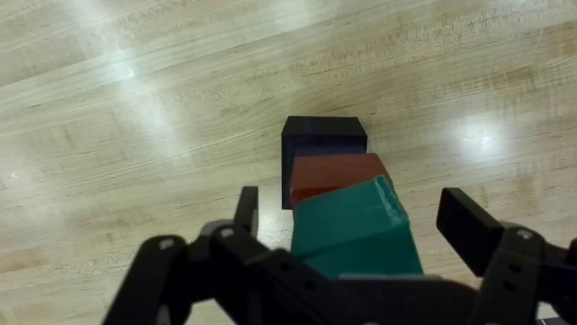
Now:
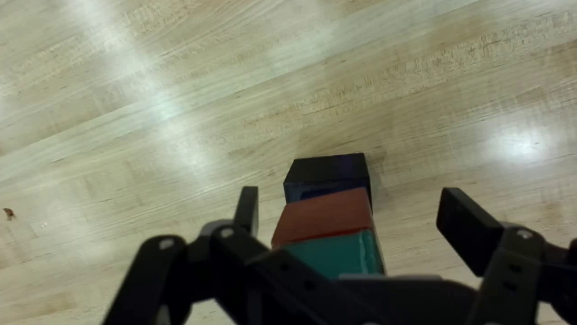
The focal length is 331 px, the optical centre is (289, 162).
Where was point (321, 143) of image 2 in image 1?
[317, 106]
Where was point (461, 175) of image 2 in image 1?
[447, 147]
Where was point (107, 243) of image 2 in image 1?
[84, 197]
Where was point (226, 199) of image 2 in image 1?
[216, 158]
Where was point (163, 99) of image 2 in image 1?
[156, 47]
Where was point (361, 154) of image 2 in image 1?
[356, 119]
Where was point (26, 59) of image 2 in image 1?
out of view
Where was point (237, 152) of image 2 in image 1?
[231, 110]
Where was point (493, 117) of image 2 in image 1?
[483, 91]
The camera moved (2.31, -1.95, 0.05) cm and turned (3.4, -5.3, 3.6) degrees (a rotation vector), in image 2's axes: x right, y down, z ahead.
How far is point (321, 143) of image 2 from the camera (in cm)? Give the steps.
Same point in image 1: (317, 106)
Lens distortion: small
Without the rotation = (317, 106) rotated by (-3.4, 5.3, -3.6) degrees = (345, 123)
Shift in x = 345 - 321 = 24 px
Pixels from centre = 345 - 289 = 56 px
Depth = (focal length * move right - pixels from centre * move ahead) / shift = (331 * 2.31 - 56 * 0.05) / 24 = (764.61 - 2.8) / 24 = 761.81 / 24 = 31.7 cm
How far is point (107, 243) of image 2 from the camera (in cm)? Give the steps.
Same point in image 1: (84, 197)
Lens distortion: small
Without the rotation = (84, 197) rotated by (-3.4, 5.3, -3.6) degrees = (126, 226)
Shift in x = 126 - 107 = 19 px
Pixels from centre = 126 - 289 = -163 px
Depth = (focal length * move right - pixels from centre * move ahead) / shift = (331 * 2.31 - (-163) * 0.05) / 19 = (764.61 - (-8.15)) / 19 = 772.76 / 19 = 40.7 cm
